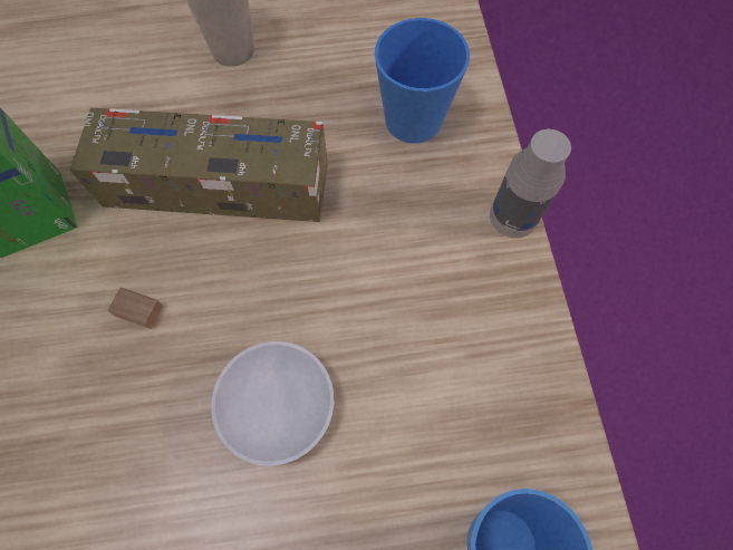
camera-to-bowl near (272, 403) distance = 0.45 metres.
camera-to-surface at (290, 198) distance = 0.48 metres.
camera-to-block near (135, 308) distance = 0.46 metres.
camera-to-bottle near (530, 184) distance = 0.43 metres.
